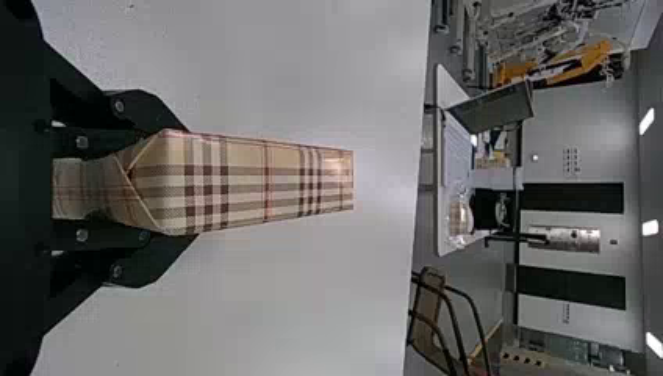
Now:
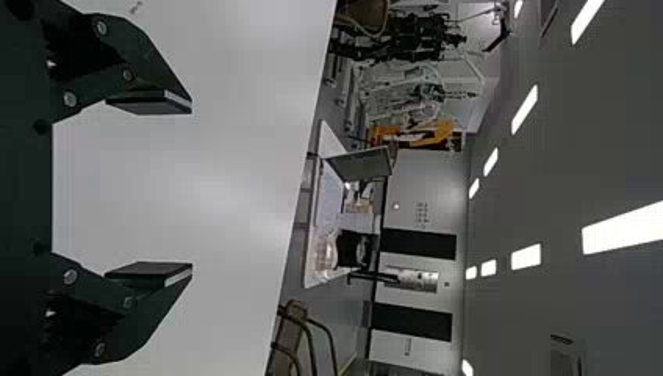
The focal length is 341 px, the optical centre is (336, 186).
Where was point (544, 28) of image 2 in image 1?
out of view
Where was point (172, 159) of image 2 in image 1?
[255, 115]
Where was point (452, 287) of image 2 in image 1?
[622, 245]
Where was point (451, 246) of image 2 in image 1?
[616, 197]
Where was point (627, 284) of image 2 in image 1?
out of view
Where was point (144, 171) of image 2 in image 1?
[221, 133]
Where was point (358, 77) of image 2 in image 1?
[474, 15]
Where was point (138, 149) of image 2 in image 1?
[207, 106]
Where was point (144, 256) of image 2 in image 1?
[238, 236]
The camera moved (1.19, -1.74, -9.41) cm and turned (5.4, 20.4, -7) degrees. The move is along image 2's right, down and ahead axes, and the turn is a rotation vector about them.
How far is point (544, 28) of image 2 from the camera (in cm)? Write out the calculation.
In image 1: out of view, so can't triangulate
Depth by eye ≈ 449.5 cm
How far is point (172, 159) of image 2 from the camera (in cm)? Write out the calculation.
In image 1: (255, 115)
Lens distortion: small
Corrected for the turn = (255, 115) rotated by (-5.4, -20.4, 7) degrees = (121, 121)
Shift in x = 121 − 172 = -51 px
Pixels from centre = 121 − 336 = -215 px
Depth = (focal length × move right − pixels from centre × move ahead) / shift = (341 × 1.19 − (-215) × (-9.41)) / (-51) = (405.79 − 2023.15) / (-51) = -1617.36 / (-51) = 31.7 cm
